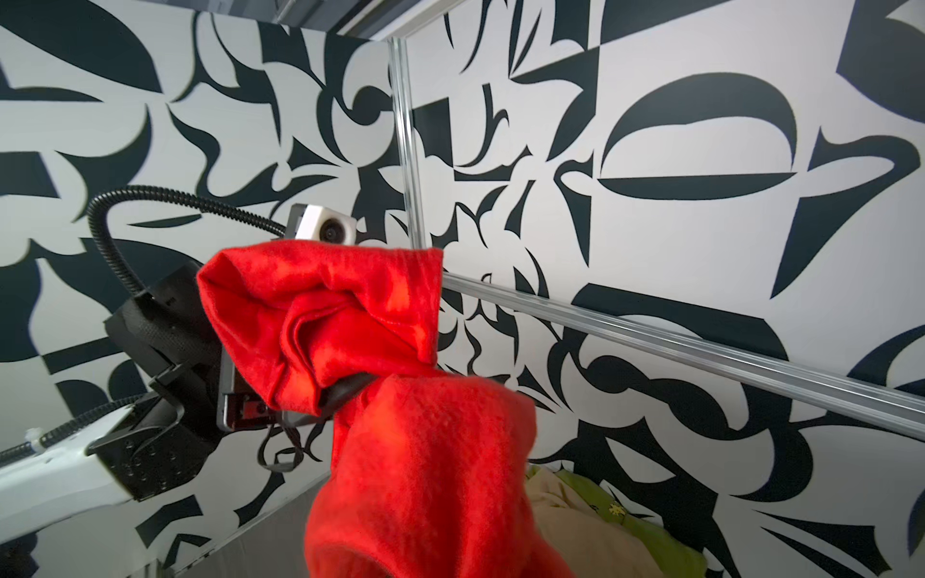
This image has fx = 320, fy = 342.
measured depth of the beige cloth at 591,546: 0.524 m
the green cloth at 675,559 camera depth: 0.524 m
